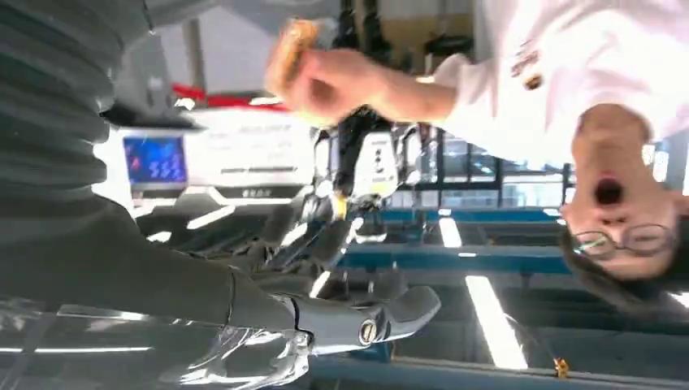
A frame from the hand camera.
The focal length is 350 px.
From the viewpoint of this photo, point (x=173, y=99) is 1.36 m away.
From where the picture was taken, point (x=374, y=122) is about 2.07 m away.
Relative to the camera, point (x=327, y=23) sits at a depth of 3.33 m.
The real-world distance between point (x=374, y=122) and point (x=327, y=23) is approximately 1.78 m.
